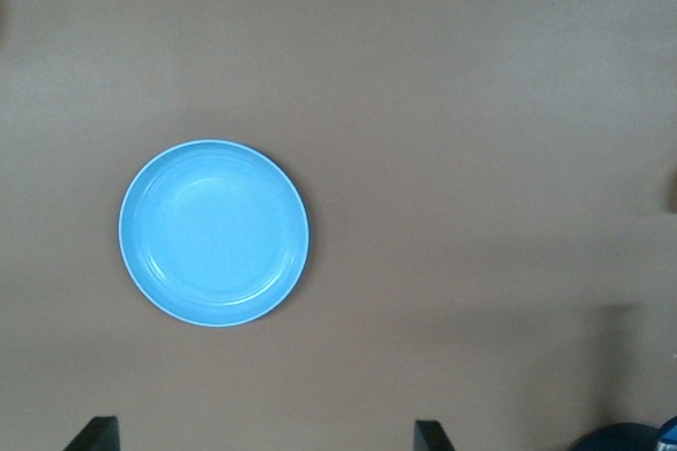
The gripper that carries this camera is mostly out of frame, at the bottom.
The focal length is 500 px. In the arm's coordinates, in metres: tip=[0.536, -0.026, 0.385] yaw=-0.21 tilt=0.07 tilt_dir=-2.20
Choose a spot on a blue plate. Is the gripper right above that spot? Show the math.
Blue plate: pixel (213, 219)
Going straight down, the gripper lands at: (300, 242)
Error right in the picture ≈ -0.093 m
Error up in the picture ≈ 0.025 m
Picture right, in the arm's axes = (cos(yaw), sin(yaw)) = (cos(-0.21), sin(-0.21)) = (0.978, -0.208)
Picture up, in the arm's axes = (-sin(yaw), cos(yaw)) = (0.208, 0.978)
Move = error right × picture right + error up × picture up = -0.093 × (0.978, -0.208) + 0.025 × (0.208, 0.978) = (-0.086, 0.044) m
New position = tip + move = (0.536, -0.026) + (-0.086, 0.044) = (0.450, 0.018) m
Length of the move = √((-0.086)² + 0.044²) = 0.097 m
Lined up (within 0.02 m)? 0.097 ≥ 0.02, so no
